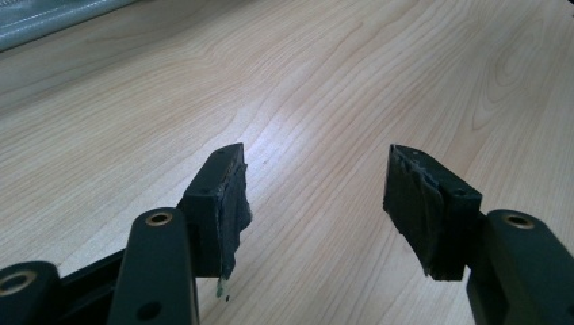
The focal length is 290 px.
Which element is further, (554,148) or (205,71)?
(554,148)

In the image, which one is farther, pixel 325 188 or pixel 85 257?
pixel 325 188

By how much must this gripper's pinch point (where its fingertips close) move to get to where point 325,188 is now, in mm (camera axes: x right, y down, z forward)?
(13, 14, 63)

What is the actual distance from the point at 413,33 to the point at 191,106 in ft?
0.711

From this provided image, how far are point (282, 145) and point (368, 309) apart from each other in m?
0.101

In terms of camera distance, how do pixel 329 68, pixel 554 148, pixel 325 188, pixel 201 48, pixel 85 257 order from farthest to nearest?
pixel 554 148 → pixel 329 68 → pixel 201 48 → pixel 325 188 → pixel 85 257

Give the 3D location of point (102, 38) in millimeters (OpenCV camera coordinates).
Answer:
(-115, -77, 181)

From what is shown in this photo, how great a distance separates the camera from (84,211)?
0.136m

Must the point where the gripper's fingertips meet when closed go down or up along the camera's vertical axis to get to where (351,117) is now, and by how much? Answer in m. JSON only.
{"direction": "up", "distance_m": 0.034}

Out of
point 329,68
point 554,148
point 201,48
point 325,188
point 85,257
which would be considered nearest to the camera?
point 85,257

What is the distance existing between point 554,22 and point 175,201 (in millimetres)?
476

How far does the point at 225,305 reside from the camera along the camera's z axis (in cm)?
13.4

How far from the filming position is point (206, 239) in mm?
73

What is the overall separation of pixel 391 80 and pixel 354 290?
0.532 ft

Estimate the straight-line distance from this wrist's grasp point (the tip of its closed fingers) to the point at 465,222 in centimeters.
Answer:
5.4

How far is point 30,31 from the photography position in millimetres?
165

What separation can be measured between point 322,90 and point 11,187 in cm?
18.1

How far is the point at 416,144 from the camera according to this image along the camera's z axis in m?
0.209

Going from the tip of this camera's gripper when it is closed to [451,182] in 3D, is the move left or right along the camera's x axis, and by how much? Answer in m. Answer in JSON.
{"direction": "right", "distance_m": 0.033}

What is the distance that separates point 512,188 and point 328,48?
0.569 feet

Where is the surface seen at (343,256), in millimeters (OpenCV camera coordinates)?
(30, 51, 158)

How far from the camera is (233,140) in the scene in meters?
0.173

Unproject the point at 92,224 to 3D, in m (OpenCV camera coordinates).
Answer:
(-0.090, 0.028, 0.135)

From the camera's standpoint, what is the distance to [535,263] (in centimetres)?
5.6

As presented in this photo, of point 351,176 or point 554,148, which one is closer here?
point 351,176

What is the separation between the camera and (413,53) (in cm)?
25.7

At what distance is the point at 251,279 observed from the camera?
0.142 metres
